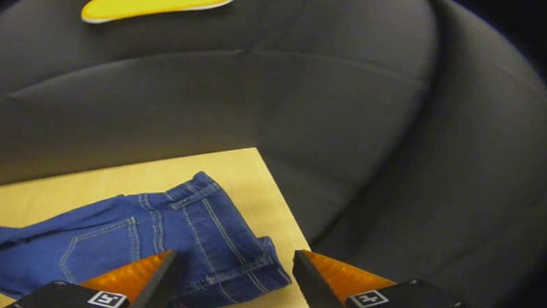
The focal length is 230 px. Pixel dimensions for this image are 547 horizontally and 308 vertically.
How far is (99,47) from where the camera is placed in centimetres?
14.8

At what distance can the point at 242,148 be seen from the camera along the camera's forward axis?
1.255 ft

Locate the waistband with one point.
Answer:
(241,264)

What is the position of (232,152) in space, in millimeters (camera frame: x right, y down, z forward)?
(-69, -4, 375)

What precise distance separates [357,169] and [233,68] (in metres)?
0.383

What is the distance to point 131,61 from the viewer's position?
0.589 ft

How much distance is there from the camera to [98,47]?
5.81 inches

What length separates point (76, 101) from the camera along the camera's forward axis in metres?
0.185

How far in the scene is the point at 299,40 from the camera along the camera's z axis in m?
0.228

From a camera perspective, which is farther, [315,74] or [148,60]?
[315,74]

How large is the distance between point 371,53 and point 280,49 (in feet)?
0.446

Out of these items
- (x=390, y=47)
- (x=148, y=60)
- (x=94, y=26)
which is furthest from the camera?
(x=390, y=47)

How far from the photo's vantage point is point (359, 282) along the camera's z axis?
0.089 metres

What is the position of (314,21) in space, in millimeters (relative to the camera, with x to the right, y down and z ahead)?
(53, -169, 208)

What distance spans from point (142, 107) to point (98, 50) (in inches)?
4.25

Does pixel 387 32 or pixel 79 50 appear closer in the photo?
pixel 79 50

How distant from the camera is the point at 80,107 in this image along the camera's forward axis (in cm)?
19.6

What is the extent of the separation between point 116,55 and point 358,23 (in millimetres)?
279
